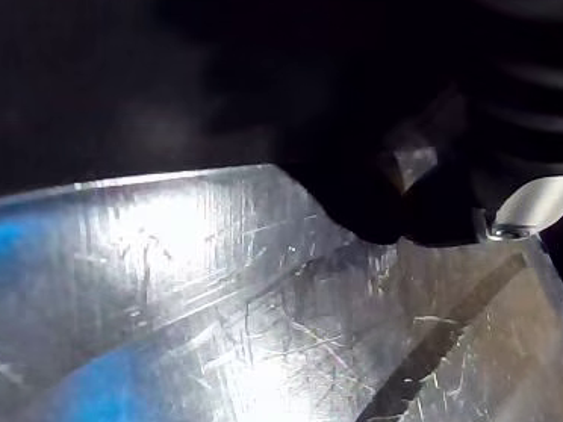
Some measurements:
point (0,223) z-depth (inches): 3
nearer of point (401,273) and point (155,271): point (155,271)
point (297,360) depth (from camera) (inches): 3
depth at point (217,86) (inches): 3
range to point (112,254) (inches): 3
point (164,251) depth from viewpoint (inches): 3
point (0,223) to point (297,360) dist (inches): 2
